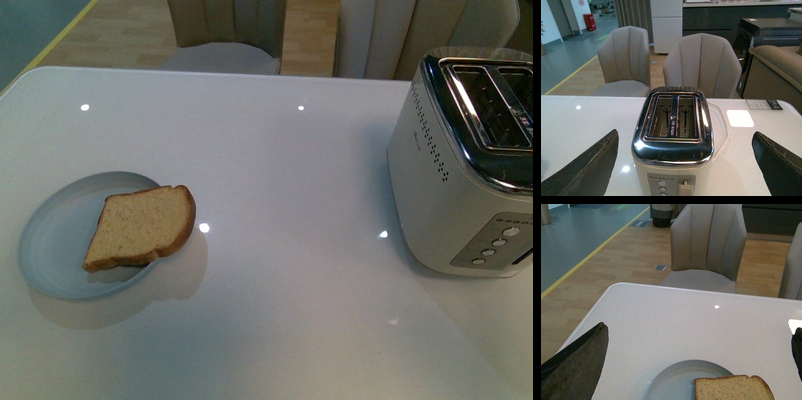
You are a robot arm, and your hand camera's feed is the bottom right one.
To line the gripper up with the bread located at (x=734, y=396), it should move 9.0 cm right and 30.0 cm down.
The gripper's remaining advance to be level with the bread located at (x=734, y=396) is 16.5 cm.
